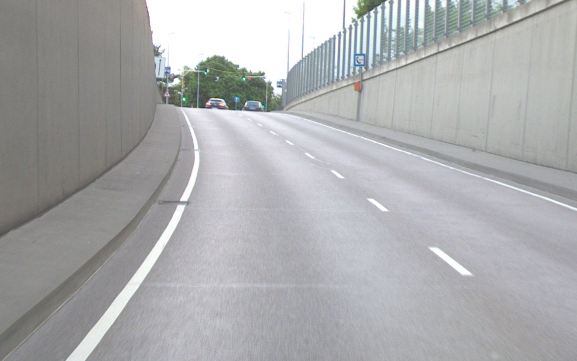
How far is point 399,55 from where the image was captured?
69.2 metres

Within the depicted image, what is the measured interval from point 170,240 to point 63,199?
6.64 ft

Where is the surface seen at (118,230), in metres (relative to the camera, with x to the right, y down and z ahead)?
(-1.95, 0.57, 18.67)

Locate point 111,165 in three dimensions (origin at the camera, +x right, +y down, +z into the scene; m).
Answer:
(-2.98, -0.25, 27.44)

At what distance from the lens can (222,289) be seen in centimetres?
1455

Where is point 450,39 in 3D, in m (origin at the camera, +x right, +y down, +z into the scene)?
(5.73, -4.95, 57.08)

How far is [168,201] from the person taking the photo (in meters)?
25.7

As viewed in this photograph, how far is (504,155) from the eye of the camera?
43.7 metres

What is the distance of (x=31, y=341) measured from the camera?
35.6 feet

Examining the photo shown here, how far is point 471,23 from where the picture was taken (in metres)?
52.5

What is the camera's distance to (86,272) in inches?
562

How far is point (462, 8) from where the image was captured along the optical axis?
180 feet

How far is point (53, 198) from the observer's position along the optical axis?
19540 millimetres

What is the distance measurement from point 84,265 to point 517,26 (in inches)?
1178
